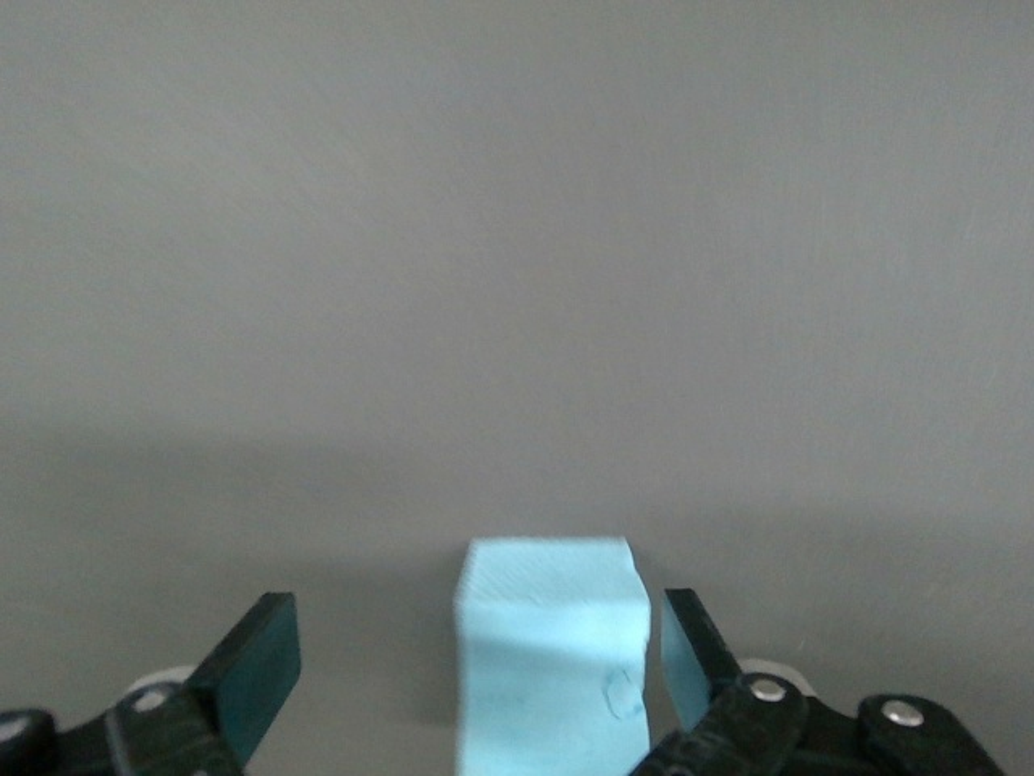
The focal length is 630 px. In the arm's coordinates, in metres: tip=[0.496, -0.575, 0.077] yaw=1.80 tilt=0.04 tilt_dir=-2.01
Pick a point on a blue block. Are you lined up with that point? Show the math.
Blue block: pixel (540, 655)
Where the gripper would land: (497, 566)
Offset right in the image ≈ 0.014 m
Offset up in the image ≈ -0.022 m
Image right, in the arm's axes = (cos(yaw), sin(yaw)) = (cos(1.80), sin(1.80)) = (-0.227, 0.974)
Image up, in the arm's axes = (-sin(yaw), cos(yaw)) = (-0.974, -0.227)
Move = offset right × image right + offset up × image up = 0.014 × (-0.227, 0.974) + (-0.022) × (-0.974, -0.227) = (0.018, 0.019) m
New position = tip + move = (0.496, -0.575) + (0.018, 0.019) = (0.514, -0.556) m
Length of the move = √(0.018² + 0.019²) = 0.026 m
Lined up (within 0.02 m)? 0.026 ≥ 0.02, so no
